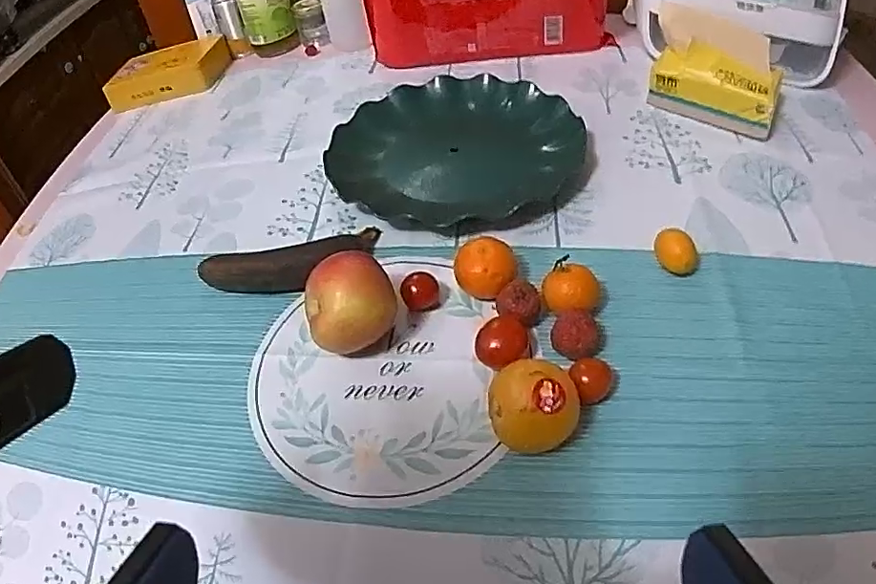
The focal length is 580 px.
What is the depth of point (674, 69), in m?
0.51
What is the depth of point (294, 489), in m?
0.35
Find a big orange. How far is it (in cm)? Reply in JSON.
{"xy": [482, 264], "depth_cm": 39.7}
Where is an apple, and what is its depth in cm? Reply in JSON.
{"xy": [350, 293], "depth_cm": 36.5}
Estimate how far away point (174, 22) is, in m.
0.78
